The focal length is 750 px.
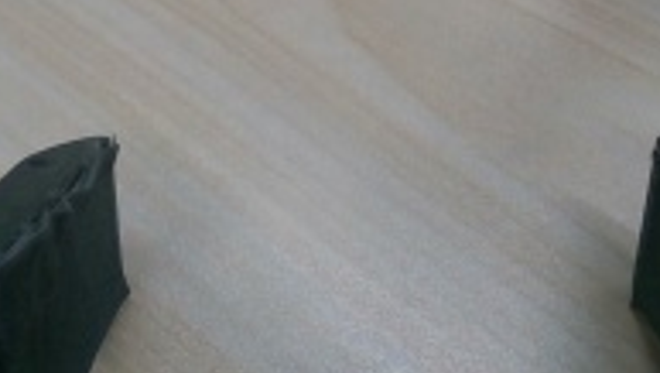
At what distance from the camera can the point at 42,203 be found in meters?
0.073

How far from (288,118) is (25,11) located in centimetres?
5.2

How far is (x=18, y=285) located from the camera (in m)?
0.065

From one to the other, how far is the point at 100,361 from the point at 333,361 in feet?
0.106

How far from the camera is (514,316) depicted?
0.108 metres

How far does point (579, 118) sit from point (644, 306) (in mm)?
33

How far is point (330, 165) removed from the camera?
4.63 inches

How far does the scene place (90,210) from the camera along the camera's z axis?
8.0 cm

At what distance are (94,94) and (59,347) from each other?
0.192 feet

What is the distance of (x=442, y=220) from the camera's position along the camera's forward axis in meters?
0.114

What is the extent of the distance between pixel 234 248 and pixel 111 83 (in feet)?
0.120

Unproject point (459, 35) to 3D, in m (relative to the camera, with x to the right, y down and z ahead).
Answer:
(0.022, -0.026, 0.128)

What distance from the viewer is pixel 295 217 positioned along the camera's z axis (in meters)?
0.114

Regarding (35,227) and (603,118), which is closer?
(35,227)

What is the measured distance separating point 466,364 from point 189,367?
0.038 m

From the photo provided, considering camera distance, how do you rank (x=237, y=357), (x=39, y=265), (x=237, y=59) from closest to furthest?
(x=39, y=265) → (x=237, y=357) → (x=237, y=59)

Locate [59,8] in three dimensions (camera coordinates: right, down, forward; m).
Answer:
(-0.048, -0.032, 0.129)

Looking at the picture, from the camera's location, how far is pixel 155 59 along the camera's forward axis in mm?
125

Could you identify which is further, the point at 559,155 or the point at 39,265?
the point at 559,155

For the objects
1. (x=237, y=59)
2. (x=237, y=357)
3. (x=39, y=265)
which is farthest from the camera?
(x=237, y=59)

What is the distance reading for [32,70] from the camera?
0.406 feet

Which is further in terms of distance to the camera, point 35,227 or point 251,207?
point 251,207

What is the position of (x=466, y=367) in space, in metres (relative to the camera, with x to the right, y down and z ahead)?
(0.019, 0.025, 0.105)
